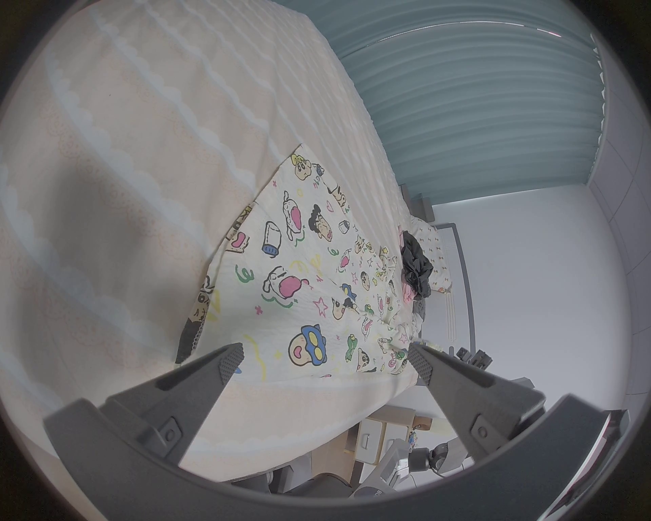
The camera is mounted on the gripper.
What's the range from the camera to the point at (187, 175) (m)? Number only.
0.109
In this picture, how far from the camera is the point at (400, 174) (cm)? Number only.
152.4
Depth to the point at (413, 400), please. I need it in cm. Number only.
112.4
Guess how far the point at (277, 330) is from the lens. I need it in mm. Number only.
135
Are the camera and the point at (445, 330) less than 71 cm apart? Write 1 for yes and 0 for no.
0
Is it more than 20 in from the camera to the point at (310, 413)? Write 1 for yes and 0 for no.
0
